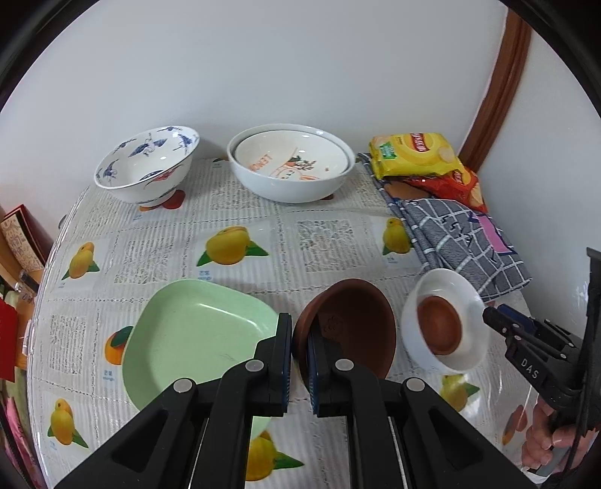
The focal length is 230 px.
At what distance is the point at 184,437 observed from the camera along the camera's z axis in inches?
1.78

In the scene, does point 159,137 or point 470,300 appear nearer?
point 470,300

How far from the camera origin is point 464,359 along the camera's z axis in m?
0.192

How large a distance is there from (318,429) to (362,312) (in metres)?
0.140

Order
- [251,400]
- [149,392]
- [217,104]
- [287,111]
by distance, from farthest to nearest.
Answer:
1. [287,111]
2. [217,104]
3. [149,392]
4. [251,400]

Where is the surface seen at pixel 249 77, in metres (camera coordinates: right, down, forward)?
(-0.081, -0.316, 0.298)

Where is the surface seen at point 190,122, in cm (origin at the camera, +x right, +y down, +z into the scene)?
(-19.5, -25.6, 33.5)

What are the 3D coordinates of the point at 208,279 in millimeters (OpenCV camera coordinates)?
(-102, 20, 253)

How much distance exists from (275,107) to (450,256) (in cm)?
38.1

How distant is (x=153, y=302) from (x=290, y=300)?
0.475ft

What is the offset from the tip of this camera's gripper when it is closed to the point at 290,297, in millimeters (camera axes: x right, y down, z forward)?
(-7, 5, 124)

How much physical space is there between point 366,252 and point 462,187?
282mm

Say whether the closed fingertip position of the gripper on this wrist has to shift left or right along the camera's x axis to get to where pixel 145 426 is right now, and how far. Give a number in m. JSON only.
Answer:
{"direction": "left", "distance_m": 0.043}

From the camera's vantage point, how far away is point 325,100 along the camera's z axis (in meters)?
0.360

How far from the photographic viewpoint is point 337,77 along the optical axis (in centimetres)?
32.2

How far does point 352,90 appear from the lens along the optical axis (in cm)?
34.7

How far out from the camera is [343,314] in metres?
0.131

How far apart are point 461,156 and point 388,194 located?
0.375m

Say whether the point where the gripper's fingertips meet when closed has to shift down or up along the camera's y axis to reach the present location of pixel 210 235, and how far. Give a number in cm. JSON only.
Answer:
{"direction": "up", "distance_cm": 6.9}

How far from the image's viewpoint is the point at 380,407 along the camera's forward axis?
0.175ft

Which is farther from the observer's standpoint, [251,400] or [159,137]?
[159,137]

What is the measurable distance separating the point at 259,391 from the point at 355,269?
23.8 cm

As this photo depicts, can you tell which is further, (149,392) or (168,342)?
(168,342)

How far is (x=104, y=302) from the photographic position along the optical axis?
21.2cm

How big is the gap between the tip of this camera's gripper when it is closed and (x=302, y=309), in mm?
119

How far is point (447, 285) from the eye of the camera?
23.5 centimetres

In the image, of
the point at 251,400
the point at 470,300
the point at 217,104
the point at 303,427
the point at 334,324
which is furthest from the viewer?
the point at 217,104
